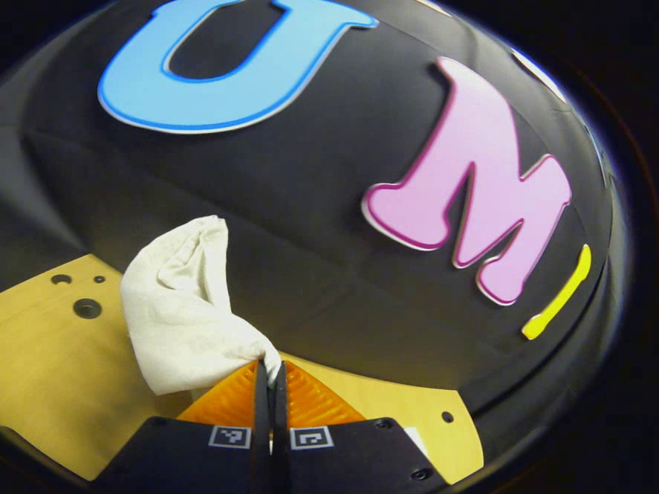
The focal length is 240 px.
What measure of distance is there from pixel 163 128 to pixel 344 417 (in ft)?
1.040

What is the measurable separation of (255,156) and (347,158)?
9.3 centimetres

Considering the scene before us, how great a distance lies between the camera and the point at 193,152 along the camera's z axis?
0.210m

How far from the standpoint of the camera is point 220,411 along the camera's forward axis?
0.211 ft

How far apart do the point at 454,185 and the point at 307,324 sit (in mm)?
282

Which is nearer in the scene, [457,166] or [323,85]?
[323,85]

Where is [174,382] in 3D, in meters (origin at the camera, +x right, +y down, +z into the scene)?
(-0.089, 0.096, 0.099)

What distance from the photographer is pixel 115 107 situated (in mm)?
154

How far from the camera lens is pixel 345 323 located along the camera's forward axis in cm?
32.3

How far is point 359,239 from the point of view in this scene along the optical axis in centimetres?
26.4

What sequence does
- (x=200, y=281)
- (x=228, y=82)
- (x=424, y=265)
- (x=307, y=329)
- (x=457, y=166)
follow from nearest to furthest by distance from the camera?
(x=200, y=281) < (x=228, y=82) < (x=457, y=166) < (x=424, y=265) < (x=307, y=329)

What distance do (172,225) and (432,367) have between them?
0.538 meters

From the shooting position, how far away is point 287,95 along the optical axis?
19.2cm

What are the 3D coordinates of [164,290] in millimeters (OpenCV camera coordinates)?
(-104, 31, 123)

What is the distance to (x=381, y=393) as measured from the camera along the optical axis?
1.332ft

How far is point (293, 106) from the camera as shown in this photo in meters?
0.200

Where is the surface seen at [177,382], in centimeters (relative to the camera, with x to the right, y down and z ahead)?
(-8.6, 9.4, 10.0)

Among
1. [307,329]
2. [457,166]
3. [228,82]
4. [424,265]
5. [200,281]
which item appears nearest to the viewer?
[200,281]

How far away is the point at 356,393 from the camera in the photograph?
1.242ft

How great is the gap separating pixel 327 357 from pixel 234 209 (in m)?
0.312

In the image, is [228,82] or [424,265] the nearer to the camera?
[228,82]

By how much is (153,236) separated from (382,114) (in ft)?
1.089

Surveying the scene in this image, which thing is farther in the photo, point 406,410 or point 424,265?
point 406,410
